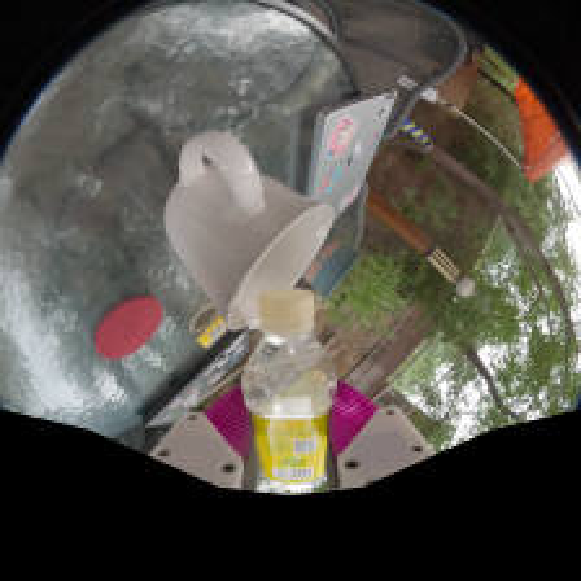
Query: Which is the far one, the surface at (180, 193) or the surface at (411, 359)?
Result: surface at (411, 359)
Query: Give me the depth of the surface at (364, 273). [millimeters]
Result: 488
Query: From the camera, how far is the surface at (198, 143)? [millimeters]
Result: 85
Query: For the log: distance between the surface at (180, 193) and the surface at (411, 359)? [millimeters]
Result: 3756
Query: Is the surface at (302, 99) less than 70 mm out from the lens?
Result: No.
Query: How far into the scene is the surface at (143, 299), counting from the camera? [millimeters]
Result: 181
